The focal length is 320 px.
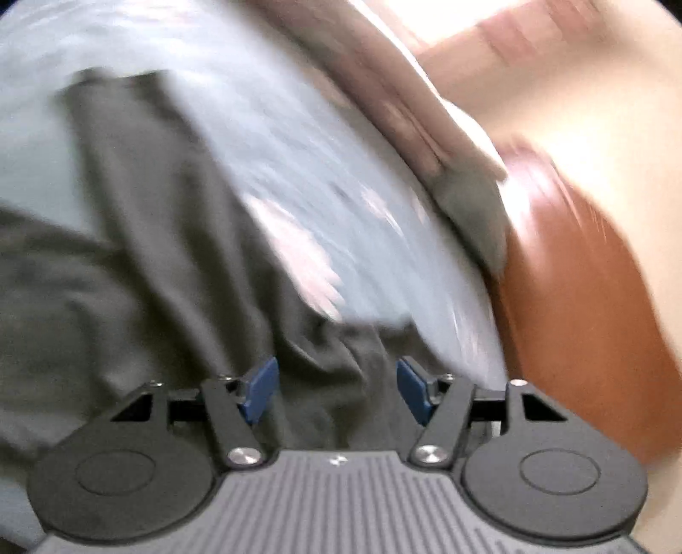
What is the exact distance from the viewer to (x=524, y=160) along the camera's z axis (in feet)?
4.60

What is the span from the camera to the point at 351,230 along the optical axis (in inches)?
16.76

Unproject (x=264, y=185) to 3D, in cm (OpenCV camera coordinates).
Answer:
(-7.5, -10.5, 31.0)

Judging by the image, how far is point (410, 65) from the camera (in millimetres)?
752

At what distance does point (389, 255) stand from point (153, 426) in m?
0.46

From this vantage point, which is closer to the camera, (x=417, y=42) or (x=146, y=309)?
(x=146, y=309)

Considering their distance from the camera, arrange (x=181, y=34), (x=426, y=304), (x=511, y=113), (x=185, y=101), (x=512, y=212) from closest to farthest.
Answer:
(x=185, y=101)
(x=181, y=34)
(x=426, y=304)
(x=512, y=212)
(x=511, y=113)

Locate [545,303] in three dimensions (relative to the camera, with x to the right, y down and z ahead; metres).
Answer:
(0.730, 0.056, 0.943)

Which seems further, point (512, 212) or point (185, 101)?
point (512, 212)

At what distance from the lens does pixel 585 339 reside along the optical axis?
787mm

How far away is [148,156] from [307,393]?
0.22 m

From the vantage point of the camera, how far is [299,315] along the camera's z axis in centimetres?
24.8

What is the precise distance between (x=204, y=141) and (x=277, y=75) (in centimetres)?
31.4

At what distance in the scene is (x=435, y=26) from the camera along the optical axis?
67.48 inches

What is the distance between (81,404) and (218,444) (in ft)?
0.34

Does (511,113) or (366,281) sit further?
(511,113)

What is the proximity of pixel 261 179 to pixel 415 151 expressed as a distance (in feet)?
2.54

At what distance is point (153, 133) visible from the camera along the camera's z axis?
208 millimetres

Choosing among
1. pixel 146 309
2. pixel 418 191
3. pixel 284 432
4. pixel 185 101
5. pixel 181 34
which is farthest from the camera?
pixel 418 191

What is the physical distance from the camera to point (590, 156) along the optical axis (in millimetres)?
1187

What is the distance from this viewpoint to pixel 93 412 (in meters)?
0.11

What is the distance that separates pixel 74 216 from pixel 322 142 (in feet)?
1.36

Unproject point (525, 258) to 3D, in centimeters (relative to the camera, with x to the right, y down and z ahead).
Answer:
(73.6, -11.6, 108.5)
